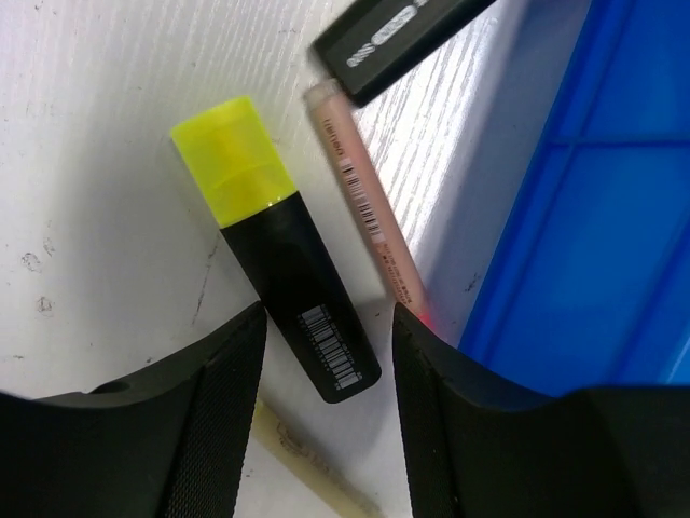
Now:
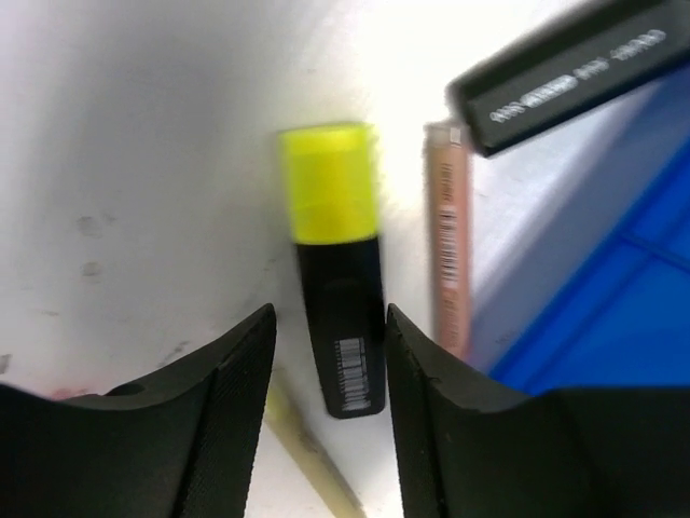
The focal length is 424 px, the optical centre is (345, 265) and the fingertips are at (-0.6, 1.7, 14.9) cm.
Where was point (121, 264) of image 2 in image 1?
[70, 293]
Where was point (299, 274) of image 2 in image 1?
[236, 259]
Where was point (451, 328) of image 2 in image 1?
[399, 284]
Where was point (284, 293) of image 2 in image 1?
[236, 287]
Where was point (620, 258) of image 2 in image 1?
[551, 167]
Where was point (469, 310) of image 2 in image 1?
[413, 260]
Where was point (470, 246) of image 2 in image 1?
[385, 194]
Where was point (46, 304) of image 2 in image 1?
[11, 349]
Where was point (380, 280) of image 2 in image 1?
[316, 237]
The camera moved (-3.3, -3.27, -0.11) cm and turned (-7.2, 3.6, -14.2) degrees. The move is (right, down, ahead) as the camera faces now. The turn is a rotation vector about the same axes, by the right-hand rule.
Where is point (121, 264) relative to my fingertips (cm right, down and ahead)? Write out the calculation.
Match in image 1: (70, 293)
Lens distortion: small
Corrected for the turn = (70, 293) rotated by (7.2, -3.6, 14.2) degrees = (36, 165)
Parallax in y = 165 - 264 = -99 px
Pixels from centre = 165 - 265 = -100 px
Depth = (focal length * move down - pixels from centre * move ahead) / parallax = (424 * (-3.27) - (-100) * (-0.11)) / (-99) = (-1386.48 - 11) / (-99) = -1397.48 / (-99) = 14.1 cm
Right of the camera = (x - centre x) * depth / focal length = (121 - 345) * 14.1 / 424 = -7.4 cm
Down from the camera = (y - centre y) * depth / focal length = (264 - 265) * 14.1 / 424 = 0.0 cm
From the fingertips = (right, down, depth) - fingertips = (-7.4, 0.0, 14.1) - (-0.6, 1.7, 14.9) = (-6.8, -1.7, -0.8) cm
Would closing now pinch that exact spot? no
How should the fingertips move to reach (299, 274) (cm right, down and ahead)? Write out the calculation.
Match in image 1: (236, 259)
Lens distortion: small
Corrected for the turn = (236, 259) rotated by (7.2, -3.6, 14.2) degrees = (217, 174)
Parallax in y = 174 - 274 = -100 px
Pixels from centre = 174 - 265 = -91 px
Depth = (focal length * move down - pixels from centre * move ahead) / parallax = (424 * (-3.27) - (-91) * (-0.11)) / (-100) = (-1386.48 - 10.01) / (-100) = -1396.49 / (-100) = 14.0 cm
Right of the camera = (x - centre x) * depth / focal length = (299 - 345) * 14.0 / 424 = -1.5 cm
Down from the camera = (y - centre y) * depth / focal length = (274 - 265) * 14.0 / 424 = 0.3 cm
From the fingertips = (right, down, depth) - fingertips = (-1.5, 0.3, 14.0) - (-0.6, 1.7, 14.9) = (-0.9, -1.4, -0.9) cm
Would closing now pinch that exact spot? maybe
